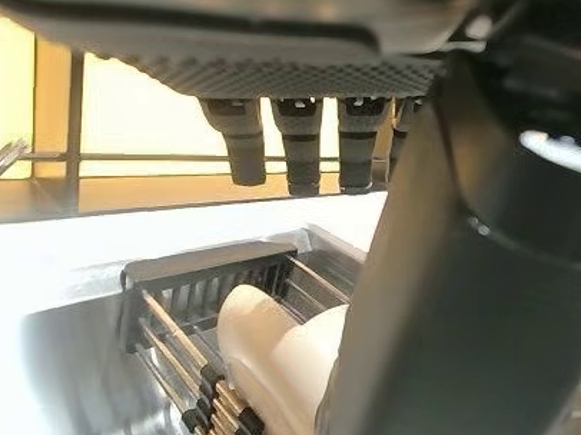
I'd like the distance from the camera to the surface at (x=412, y=249). Use centimetres. Roughly is fine. Looks like 6 centimeters.
What's the distance to the surface at (x=316, y=42) from the camera position (centimetres)? Roughly is fine. Looks like 6 centimeters.
What is the distance between the camera and the surface at (x=60, y=372) (centimetres)? Roughly is fine. It's roughly 45 centimeters from the lens.
How far back from the lens is the surface at (x=88, y=418) (centimetres)? Roughly is fine. 47 centimeters or so.
At what distance from the camera does the surface at (x=481, y=349) appear (centimetres)? Roughly is fine. Around 6 centimeters.
